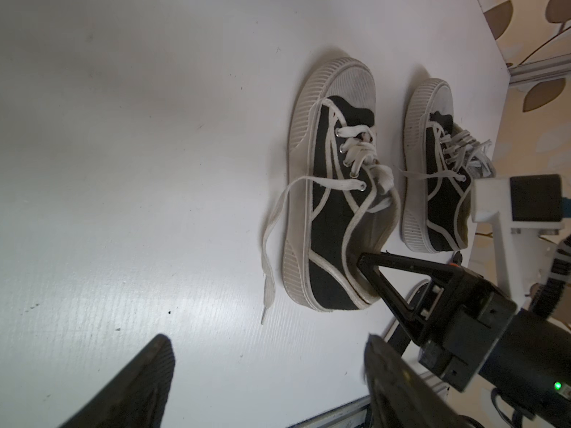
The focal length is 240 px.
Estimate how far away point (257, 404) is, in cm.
27.4
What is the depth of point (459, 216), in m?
0.34
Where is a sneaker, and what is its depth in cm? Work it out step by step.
Pixel: (343, 196)
Endpoints: (311, 307), (369, 70)
Apparent size = √((369 − 311)² + (307 − 70)²) = 244 px
Real size ≈ 23.1 cm
Distance = focal length × real size / apparent size = 240 × 23.1 / 244 = 22.7 cm
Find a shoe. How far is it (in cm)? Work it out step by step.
Pixel: (447, 159)
Endpoints: (447, 250), (450, 90)
Apparent size = √((450 − 447)² + (250 − 90)²) = 160 px
Real size ≈ 21.9 cm
Distance = focal length × real size / apparent size = 240 × 21.9 / 160 = 32.9 cm
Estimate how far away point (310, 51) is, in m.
0.25
